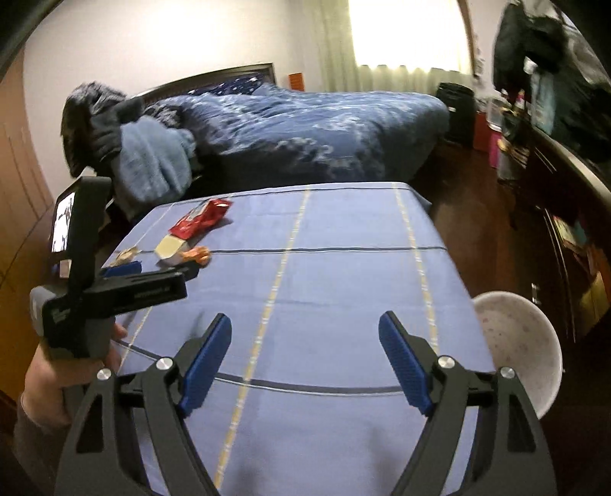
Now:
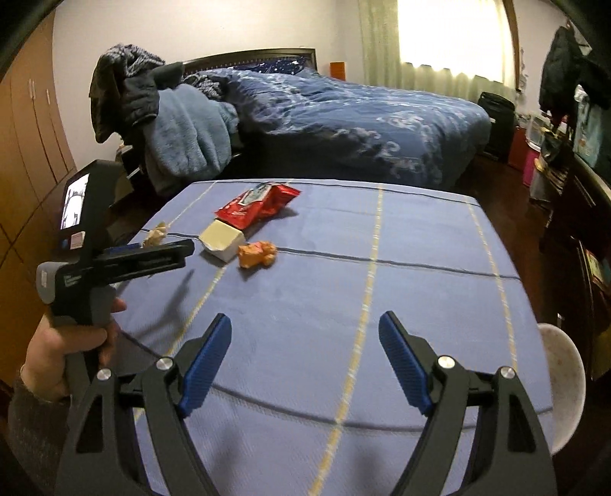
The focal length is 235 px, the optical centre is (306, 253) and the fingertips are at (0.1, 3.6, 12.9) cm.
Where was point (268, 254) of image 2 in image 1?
[203, 256]
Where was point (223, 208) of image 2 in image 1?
[175, 225]
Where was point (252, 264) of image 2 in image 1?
[192, 265]
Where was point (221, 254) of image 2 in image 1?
[169, 261]
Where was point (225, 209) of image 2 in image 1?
[177, 226]
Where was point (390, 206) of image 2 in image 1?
[315, 203]
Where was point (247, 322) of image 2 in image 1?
[187, 311]
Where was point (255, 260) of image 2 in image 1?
[194, 262]
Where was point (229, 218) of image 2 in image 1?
[178, 232]
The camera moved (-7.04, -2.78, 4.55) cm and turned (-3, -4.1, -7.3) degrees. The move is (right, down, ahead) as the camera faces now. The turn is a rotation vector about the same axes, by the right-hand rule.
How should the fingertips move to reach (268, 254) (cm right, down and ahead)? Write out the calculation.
Same point in image 1: (203, 256)
Lens distortion: too large to triangulate
Depth by eye ≈ 24.9 cm
Right of the camera = (x - centre x) * depth / focal length = (268 - 306) * 24.9 / 235 = -4.0 cm
Down from the camera = (y - centre y) * depth / focal length = (254 - 253) * 24.9 / 235 = 0.1 cm
From the fingertips = (right, down, depth) - fingertips = (-4.0, 0.1, 24.9) - (0.1, 3.6, 12.9) = (-4.1, -3.5, 12.0) cm
Between the fingers? no
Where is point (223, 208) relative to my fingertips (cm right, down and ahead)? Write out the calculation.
Same point in image 1: (175, 225)
Lens distortion: too large to triangulate
Depth by eye ≈ 33.2 cm
Right of the camera ≈ -12.4 cm
Down from the camera ≈ -6.7 cm
From the fingertips = (right, down, depth) - fingertips = (-12.4, -6.7, 33.2) - (0.1, 3.6, 12.9) = (-12.5, -10.3, 20.3) cm
Between the fingers? no
